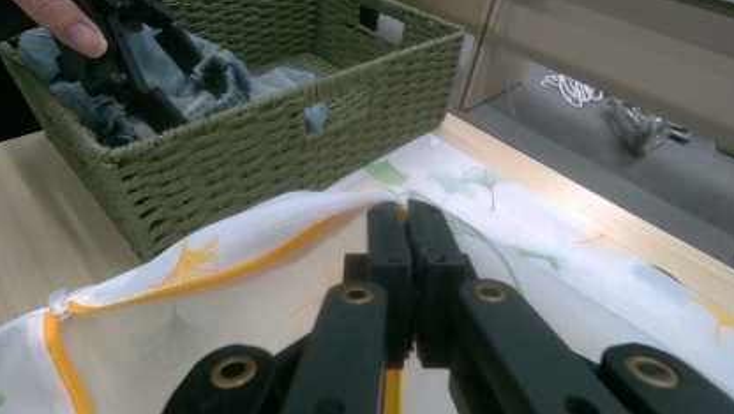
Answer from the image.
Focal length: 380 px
Need depth of the jeans near <212, 81> from the camera.
A: 342mm B: 222mm
A
is point <80, 177> more distant from the lens than the basket near <258, 161>
A: Yes B: No
A
Which is the more faraway one, point <690, 104> or point <96, 314>?
A: point <96, 314> B: point <690, 104>
B
Looking at this photo, what's the depth of point <411, 305>?
A: 83mm B: 119mm
A
How far does the camera sit from point <89, 185>?
A: 683mm B: 336mm C: 165mm D: 81mm
B
Tell me: point <516, 141> or point <576, 273>, which is nearer the camera?
A: point <576, 273> B: point <516, 141>
A
Estimate how far point <411, 305> lies from the jeans near <212, 81> in the physical scene.
A: 1457mm B: 690mm C: 3076mm D: 327mm
D
